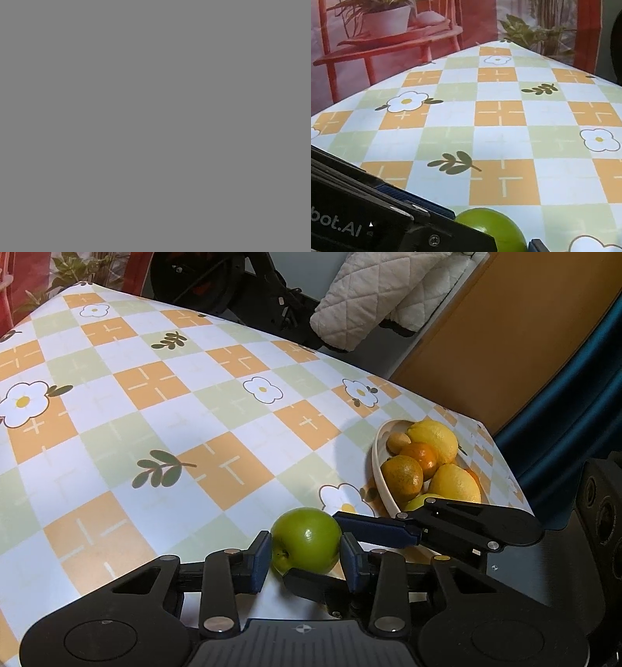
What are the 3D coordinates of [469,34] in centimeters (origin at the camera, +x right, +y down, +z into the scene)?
(0.7, -29.1, 89.0)

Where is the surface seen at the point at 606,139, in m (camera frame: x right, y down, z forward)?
(0.139, 0.010, 0.270)

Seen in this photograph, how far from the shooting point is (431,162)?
26.6 centimetres

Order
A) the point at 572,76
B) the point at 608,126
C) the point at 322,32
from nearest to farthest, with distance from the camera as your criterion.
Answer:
the point at 608,126 → the point at 572,76 → the point at 322,32

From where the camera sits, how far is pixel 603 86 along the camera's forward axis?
1.213 ft

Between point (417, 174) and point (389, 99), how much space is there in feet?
0.55

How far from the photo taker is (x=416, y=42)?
868 mm

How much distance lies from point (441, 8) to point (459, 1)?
5.6 cm

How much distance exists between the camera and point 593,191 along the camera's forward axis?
0.702 feet

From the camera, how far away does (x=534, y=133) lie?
288 mm

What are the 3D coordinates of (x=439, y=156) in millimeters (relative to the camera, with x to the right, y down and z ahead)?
(-26, 28, 272)

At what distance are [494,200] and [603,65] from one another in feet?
4.31

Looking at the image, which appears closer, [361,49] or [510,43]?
[510,43]

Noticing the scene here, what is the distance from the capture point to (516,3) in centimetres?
86.0

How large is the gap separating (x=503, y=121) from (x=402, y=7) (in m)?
0.64

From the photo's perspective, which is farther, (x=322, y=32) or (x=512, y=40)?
(x=512, y=40)

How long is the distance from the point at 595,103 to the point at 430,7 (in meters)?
0.64

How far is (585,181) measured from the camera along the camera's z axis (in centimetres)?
22.5

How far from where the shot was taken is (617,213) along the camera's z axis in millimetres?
192

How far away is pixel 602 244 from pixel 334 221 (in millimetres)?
173

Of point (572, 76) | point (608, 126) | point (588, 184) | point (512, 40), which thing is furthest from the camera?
point (512, 40)

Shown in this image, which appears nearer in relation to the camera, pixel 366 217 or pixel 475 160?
pixel 366 217

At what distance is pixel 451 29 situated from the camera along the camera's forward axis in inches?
34.22
